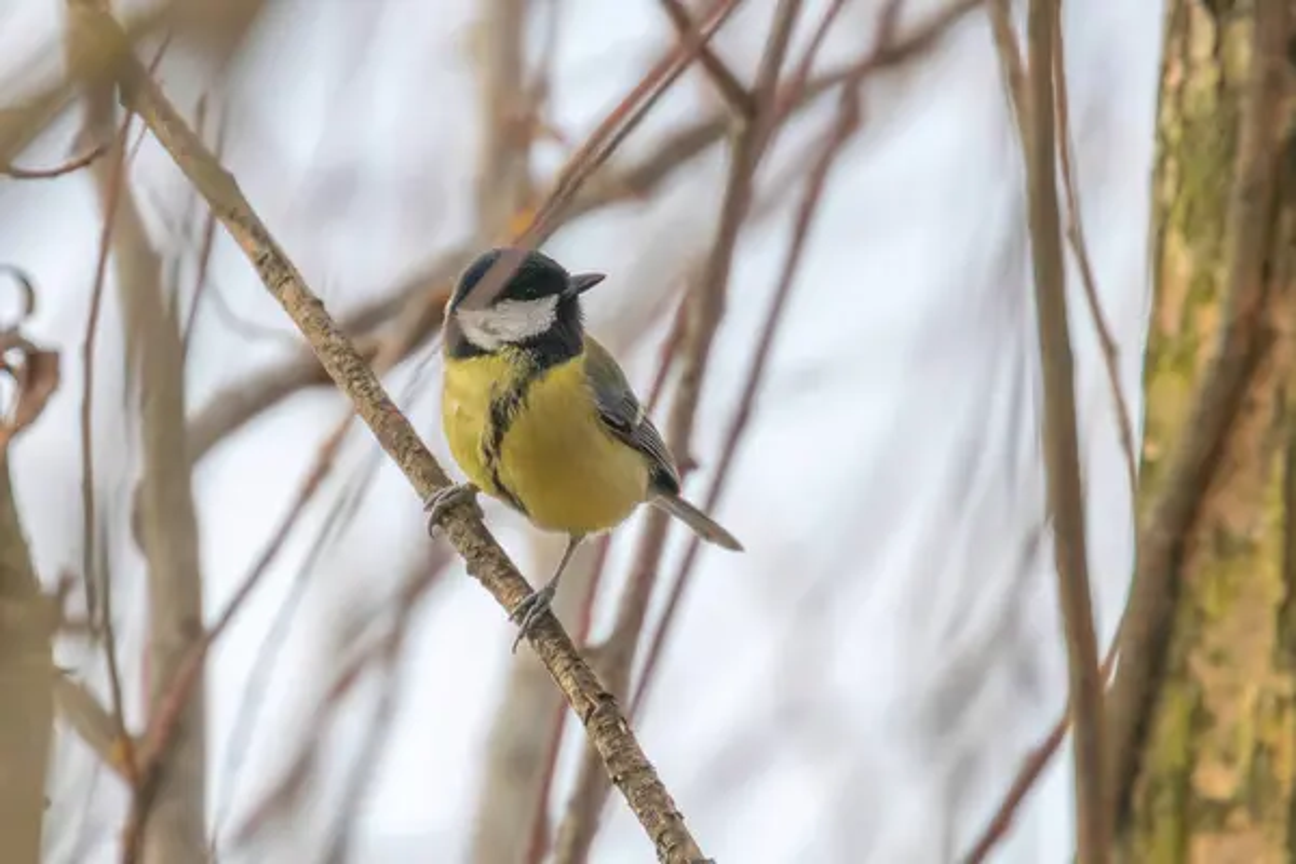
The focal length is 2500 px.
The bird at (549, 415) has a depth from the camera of 0.684 metres.
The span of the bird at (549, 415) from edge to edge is 0.065 metres.
